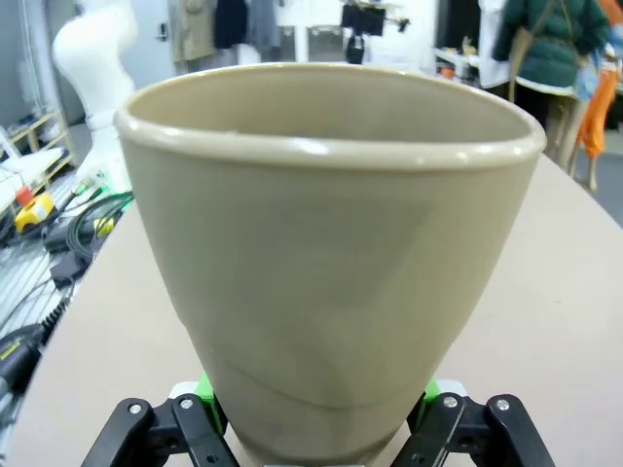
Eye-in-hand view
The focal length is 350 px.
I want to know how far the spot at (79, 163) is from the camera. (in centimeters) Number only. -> 280.3
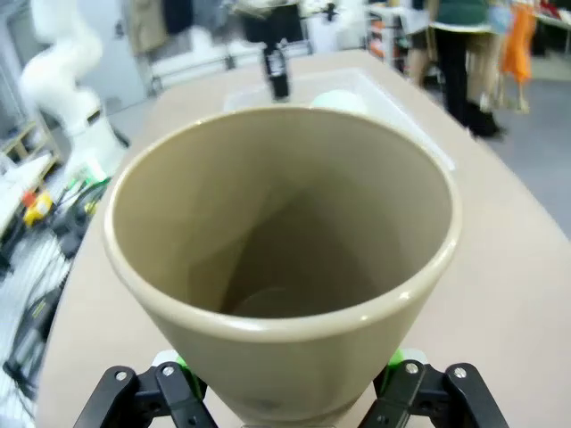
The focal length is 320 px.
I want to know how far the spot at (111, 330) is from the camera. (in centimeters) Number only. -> 29.3
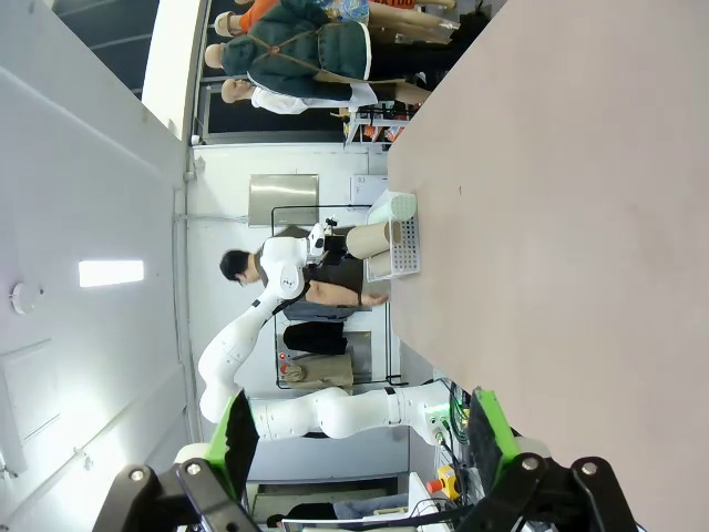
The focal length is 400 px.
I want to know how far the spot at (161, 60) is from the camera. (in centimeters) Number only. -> 341.6
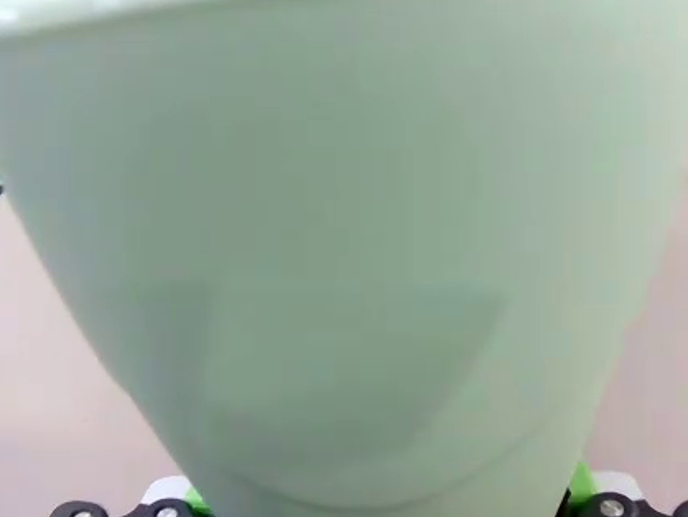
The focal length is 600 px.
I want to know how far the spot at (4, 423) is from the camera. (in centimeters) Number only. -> 22.6
